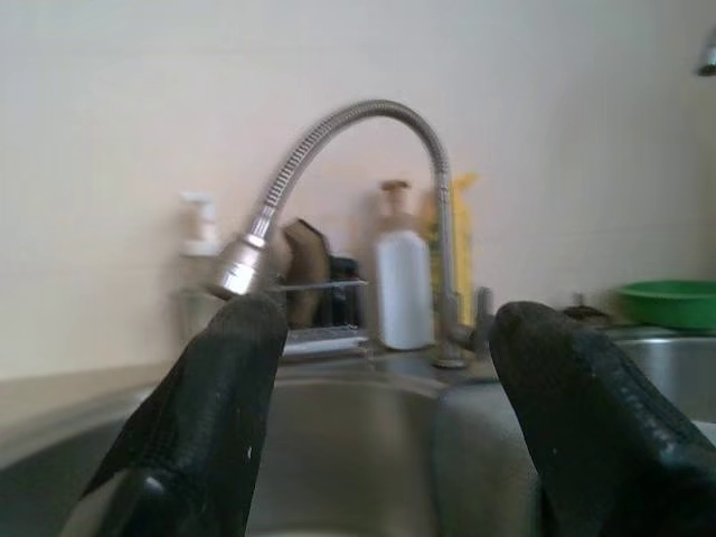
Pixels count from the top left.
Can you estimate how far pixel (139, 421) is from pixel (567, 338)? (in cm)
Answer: around 6.6 centimetres
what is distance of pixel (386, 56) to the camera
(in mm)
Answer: around 556 millimetres
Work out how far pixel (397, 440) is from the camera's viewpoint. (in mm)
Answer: around 422 millimetres
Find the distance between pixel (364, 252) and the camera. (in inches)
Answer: around 21.8 inches
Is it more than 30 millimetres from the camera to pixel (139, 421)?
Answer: yes
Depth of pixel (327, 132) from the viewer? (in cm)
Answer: around 35.4 centimetres
